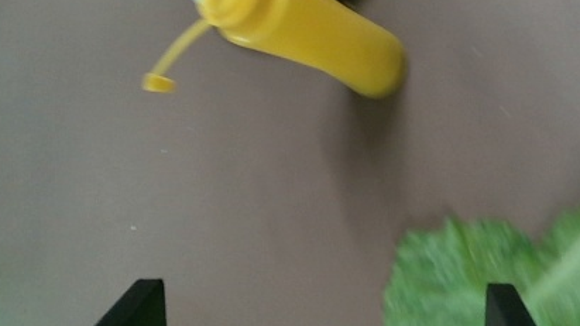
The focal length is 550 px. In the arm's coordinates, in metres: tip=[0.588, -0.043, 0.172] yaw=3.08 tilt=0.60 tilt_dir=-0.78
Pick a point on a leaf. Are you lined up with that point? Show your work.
Leaf: pixel (577, 280)
Where the gripper would land if it went straight down: (479, 268)
Offset right in the picture ≈ 0.053 m
Offset up in the picture ≈ -0.005 m
Picture right, in the arm's axes = (cos(yaw), sin(yaw)) = (cos(3.08), sin(3.08)) = (-0.998, 0.062)
Picture up, in the arm's axes = (-sin(yaw), cos(yaw)) = (-0.062, -0.998)
Move = offset right × picture right + offset up × picture up = 0.053 × (-0.998, 0.062) + (-0.005) × (-0.062, -0.998) = (-0.053, 0.008) m
New position = tip + move = (0.588, -0.043) + (-0.053, 0.008) = (0.535, -0.035) m
Length of the move = √((-0.053)² + 0.008²) = 0.054 m
Lined up (within 0.02 m)? 0.054 ≥ 0.02, so no
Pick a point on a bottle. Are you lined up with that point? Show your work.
Bottle: pixel (260, 4)
Where the gripper would land if it went straight down: (479, 268)
Offset right in the picture ≈ -0.056 m
Offset up in the picture ≈ 0.120 m
Picture right, in the arm's axes = (cos(yaw), sin(yaw)) = (cos(3.08), sin(3.08)) = (-0.998, 0.062)
Picture up, in the arm's axes = (-sin(yaw), cos(yaw)) = (-0.062, -0.998)
Move = offset right × picture right + offset up × picture up = -0.056 × (-0.998, 0.062) + 0.120 × (-0.062, -0.998) = (0.048, -0.123) m
New position = tip + move = (0.588, -0.043) + (0.048, -0.123) = (0.636, -0.166) m
Length of the move = √(0.048² + (-0.123)²) = 0.132 m
Lined up (within 0.02 m)? 0.132 ≥ 0.02, so no
